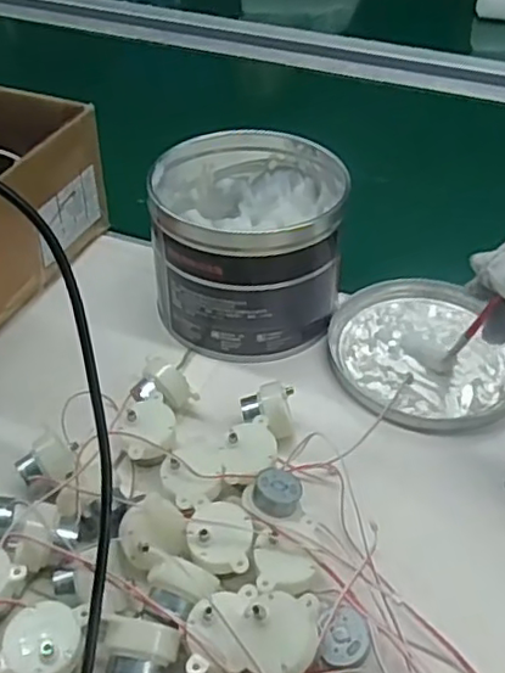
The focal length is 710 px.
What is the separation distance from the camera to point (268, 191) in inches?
20.23

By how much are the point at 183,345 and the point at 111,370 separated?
0.174ft

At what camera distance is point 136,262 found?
52.2 centimetres

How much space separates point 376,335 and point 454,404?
2.89 inches

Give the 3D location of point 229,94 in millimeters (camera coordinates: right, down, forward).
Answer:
(-55, -581, 1678)

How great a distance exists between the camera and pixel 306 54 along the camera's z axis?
0.873m

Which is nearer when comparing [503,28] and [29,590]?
[29,590]

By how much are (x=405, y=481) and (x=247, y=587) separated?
0.380 ft

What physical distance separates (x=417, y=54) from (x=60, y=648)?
815 mm

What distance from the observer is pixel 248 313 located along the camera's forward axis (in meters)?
0.443

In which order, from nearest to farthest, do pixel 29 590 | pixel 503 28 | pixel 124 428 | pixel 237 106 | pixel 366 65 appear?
pixel 29 590 → pixel 124 428 → pixel 366 65 → pixel 503 28 → pixel 237 106

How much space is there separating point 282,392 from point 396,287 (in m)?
0.150

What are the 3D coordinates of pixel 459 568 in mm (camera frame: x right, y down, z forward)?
(103, 116, 361)

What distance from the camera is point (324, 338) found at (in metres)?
0.474

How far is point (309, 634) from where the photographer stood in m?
0.293

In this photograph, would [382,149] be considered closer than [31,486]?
No

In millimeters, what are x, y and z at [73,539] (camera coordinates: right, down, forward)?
(-86, 97, 349)

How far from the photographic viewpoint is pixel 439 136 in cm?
163.3

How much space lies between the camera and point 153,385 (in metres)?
0.418

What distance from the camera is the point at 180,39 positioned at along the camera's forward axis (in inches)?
35.23

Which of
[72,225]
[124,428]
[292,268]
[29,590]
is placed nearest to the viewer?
[29,590]

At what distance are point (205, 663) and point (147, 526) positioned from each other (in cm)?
7.0
